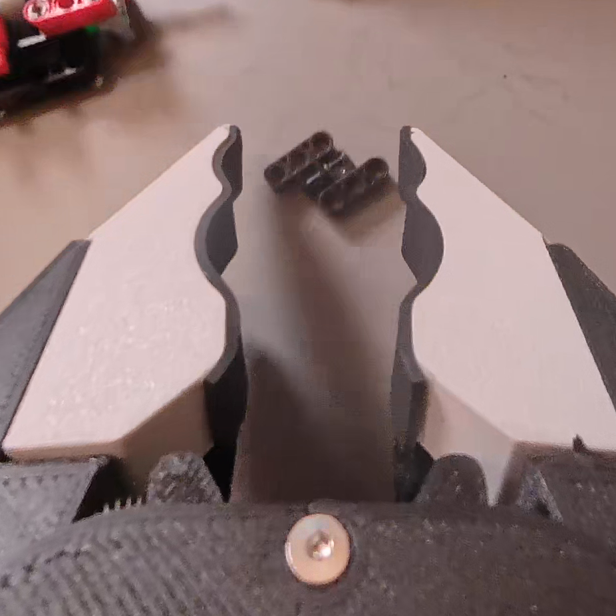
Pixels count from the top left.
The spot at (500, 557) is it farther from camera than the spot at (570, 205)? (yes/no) No.
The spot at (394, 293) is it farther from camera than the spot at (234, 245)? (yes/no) Yes.
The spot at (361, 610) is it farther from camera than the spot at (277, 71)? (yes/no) No.
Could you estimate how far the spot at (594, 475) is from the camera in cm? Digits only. 6.6
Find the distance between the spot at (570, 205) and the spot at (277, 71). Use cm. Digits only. 9.9
